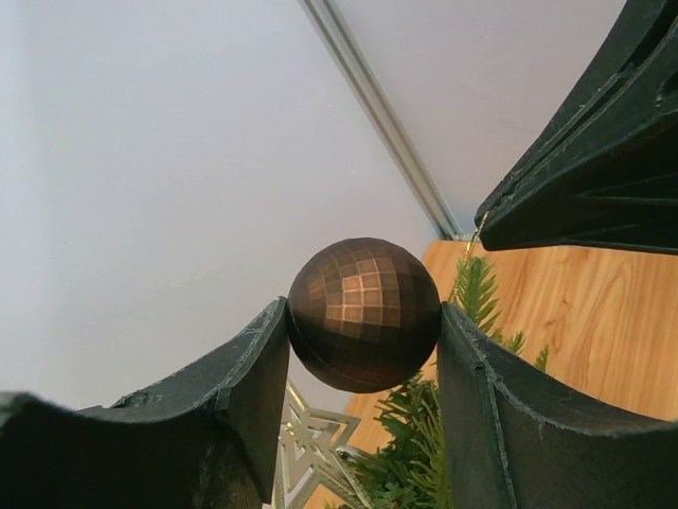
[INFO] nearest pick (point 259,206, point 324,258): point 324,258
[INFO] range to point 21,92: 16.4 in
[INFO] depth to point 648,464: 1.6 in
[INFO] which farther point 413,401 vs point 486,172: point 486,172
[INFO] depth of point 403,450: 7.3 in
